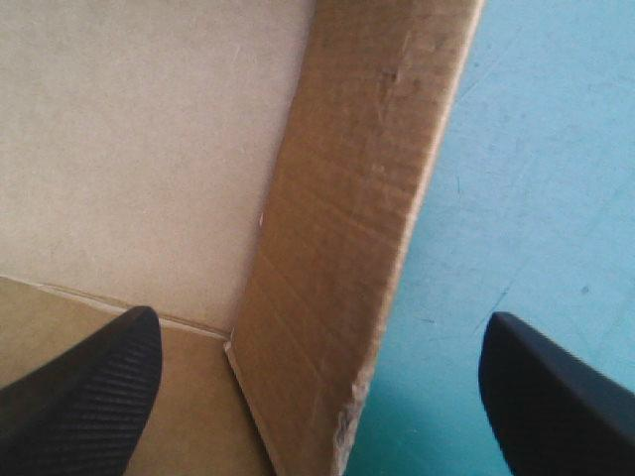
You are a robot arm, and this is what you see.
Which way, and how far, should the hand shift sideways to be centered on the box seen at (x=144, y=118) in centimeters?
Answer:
I'd say 8.1 centimetres to the left.
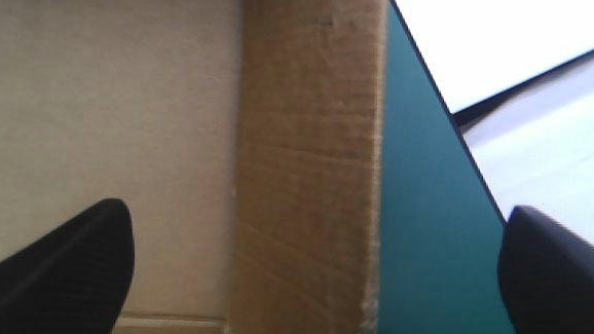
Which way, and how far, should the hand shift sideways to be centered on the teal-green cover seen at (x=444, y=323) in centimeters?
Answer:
I'd say 6.2 centimetres to the right.
